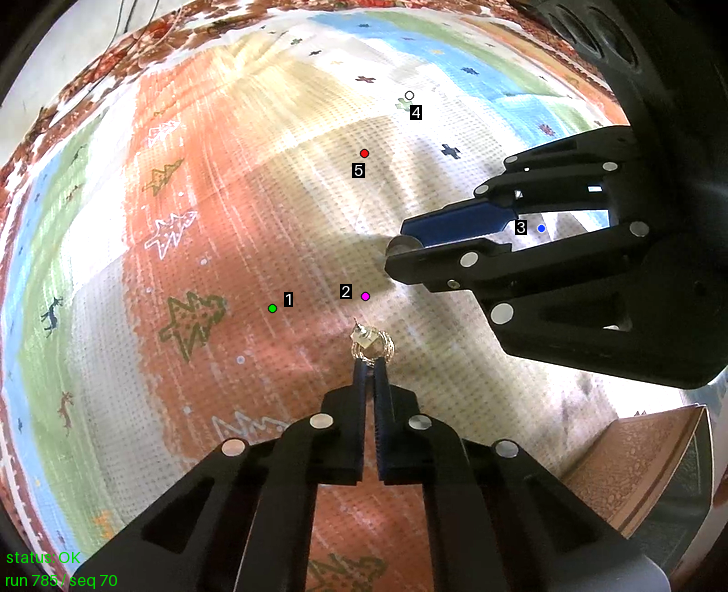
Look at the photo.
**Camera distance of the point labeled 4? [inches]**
roughly 7.3 in

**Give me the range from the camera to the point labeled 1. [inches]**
roughly 5.0 in

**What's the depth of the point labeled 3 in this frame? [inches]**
roughly 6.0 in

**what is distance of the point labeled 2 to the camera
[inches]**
roughly 5.2 in

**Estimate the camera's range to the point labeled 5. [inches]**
roughly 6.4 in

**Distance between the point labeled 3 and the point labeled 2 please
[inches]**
roughly 4.9 in

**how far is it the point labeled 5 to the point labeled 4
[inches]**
roughly 3.5 in

